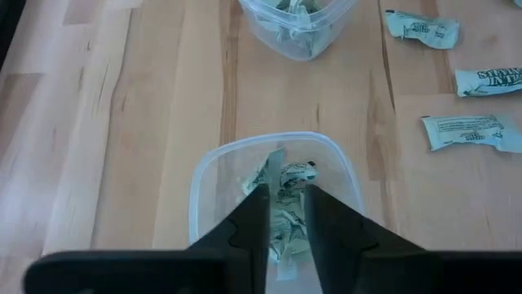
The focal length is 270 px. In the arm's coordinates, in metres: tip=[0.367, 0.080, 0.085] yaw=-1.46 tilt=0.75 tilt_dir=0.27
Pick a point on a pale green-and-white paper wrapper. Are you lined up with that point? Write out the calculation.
Pale green-and-white paper wrapper: at (490, 130)
Spot straight below the gripper: (294, 214)
Gap right in the picture: about 0.130 m
Gap up in the picture: about 0.052 m
Picture right, in the arm's axes = (cos(yaw), sin(yaw)) = (cos(-1.46), sin(-1.46)) = (0.111, -0.994)
Picture up, in the arm's axes = (-sin(yaw), cos(yaw)) = (0.994, 0.111)
Move = gap right * picture right + gap up * picture up = 0.130 * (0.111, -0.994) + 0.052 * (0.994, 0.111) = (0.066, -0.123) m
Target = tip + move = (0.367, 0.080) + (0.066, -0.123) = (0.433, -0.043) m
Length of the move = sqrt(0.066^2 + (-0.123)^2) = 0.140 m
Lined up (within 0.02 m)? 0.140 >= 0.02, so no
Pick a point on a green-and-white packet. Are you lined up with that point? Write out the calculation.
Green-and-white packet: at (435, 31)
Spot straight below the gripper: (294, 214)
Gap right in the picture: about 0.112 m
Gap up in the picture: about 0.132 m
Picture right, in the arm's axes = (cos(yaw), sin(yaw)) = (cos(-1.46), sin(-1.46)) = (0.111, -0.994)
Picture up, in the arm's axes = (-sin(yaw), cos(yaw)) = (0.994, 0.111)
Move = gap right * picture right + gap up * picture up = 0.112 * (0.111, -0.994) + 0.132 * (0.994, 0.111) = (0.144, -0.097) m
Target = tip + move = (0.367, 0.080) + (0.144, -0.097) = (0.511, -0.017) m
Length of the move = sqrt(0.144^2 + (-0.097)^2) = 0.174 m
Lined up (within 0.02 m)? 0.174 >= 0.02, so no
